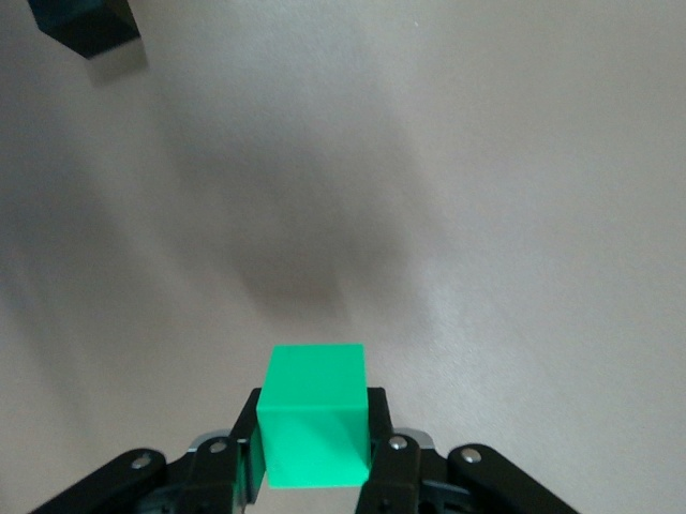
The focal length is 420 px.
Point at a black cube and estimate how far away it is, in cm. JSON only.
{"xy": [91, 27], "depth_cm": 21.8}
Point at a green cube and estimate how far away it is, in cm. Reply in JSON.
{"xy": [314, 412], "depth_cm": 12.5}
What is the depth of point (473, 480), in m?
0.10
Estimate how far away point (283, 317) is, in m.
0.24
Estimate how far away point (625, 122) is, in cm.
21.6
